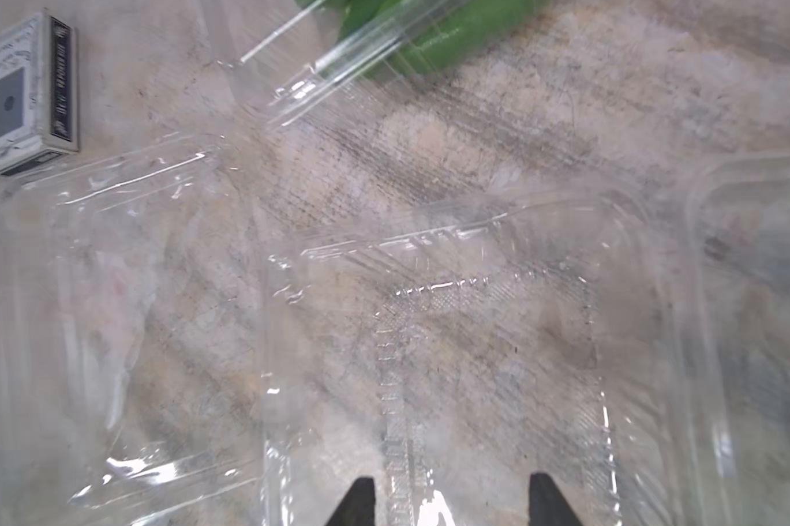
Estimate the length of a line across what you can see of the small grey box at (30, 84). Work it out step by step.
True size: about 9.8 cm
Edges: (29, 162), (32, 14)
Apparent size = sqrt((32 - 29)^2 + (162 - 14)^2) = 148 px
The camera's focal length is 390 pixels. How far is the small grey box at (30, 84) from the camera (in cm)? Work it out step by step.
Depth = focal length * true size / apparent size = 390 * 9.8 / 148 = 25.8 cm
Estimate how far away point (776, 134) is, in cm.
14.9
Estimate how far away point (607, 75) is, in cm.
16.9
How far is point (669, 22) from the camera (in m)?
0.16
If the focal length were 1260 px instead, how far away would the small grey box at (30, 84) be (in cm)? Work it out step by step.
Depth = focal length * true size / apparent size = 1260 * 9.8 / 148 = 83.4 cm
